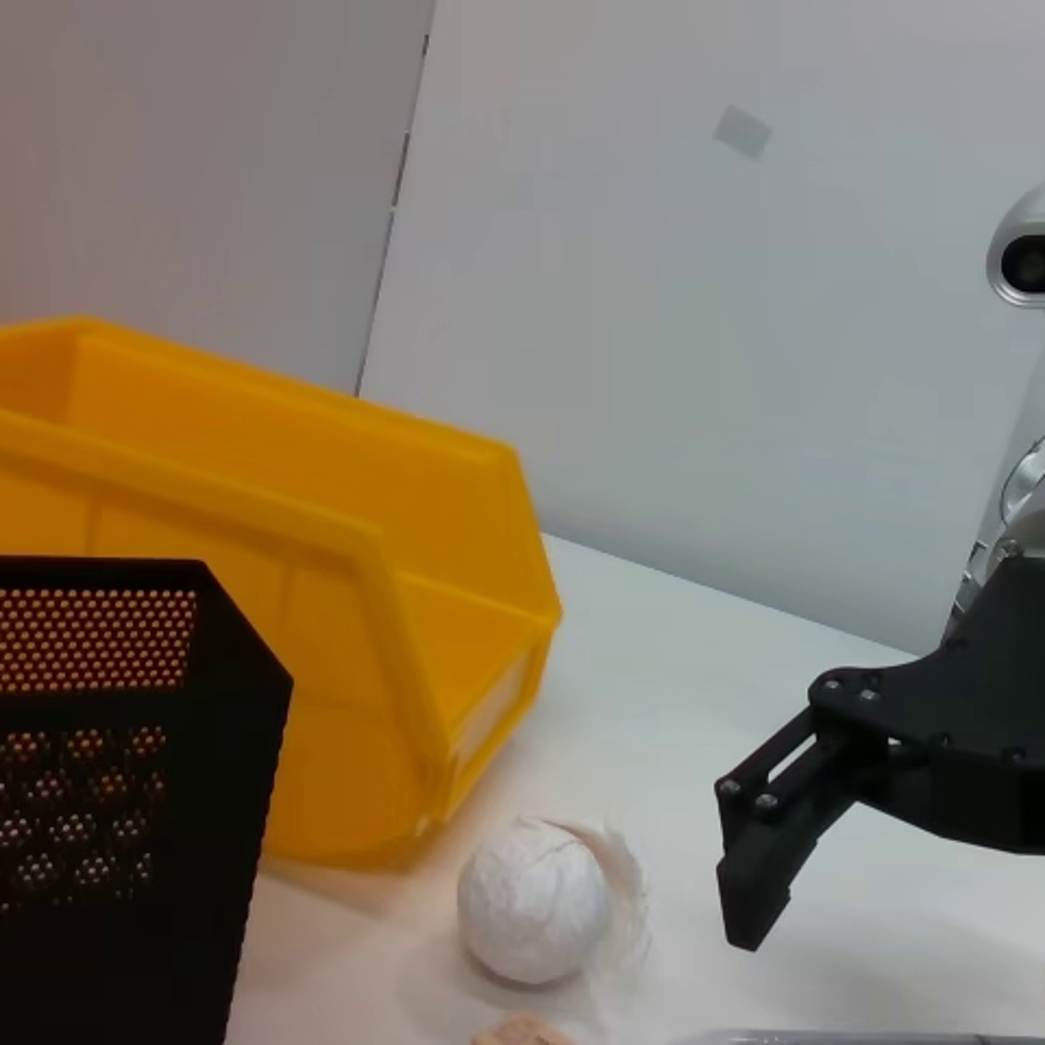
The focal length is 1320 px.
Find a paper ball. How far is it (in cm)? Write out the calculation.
Location: (532, 891)
Endpoints: (478, 959), (589, 848)
Size in pixels = √((589 - 478)² + (959 - 848)²) = 157 px
True size ≈ 4.4 cm
Distance from the camera = focal length × true size / size in pixels = 1320 × 4.4 / 157 = 37.0 cm
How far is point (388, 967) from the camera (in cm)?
38.6
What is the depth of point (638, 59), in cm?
77.1
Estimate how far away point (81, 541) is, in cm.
39.7
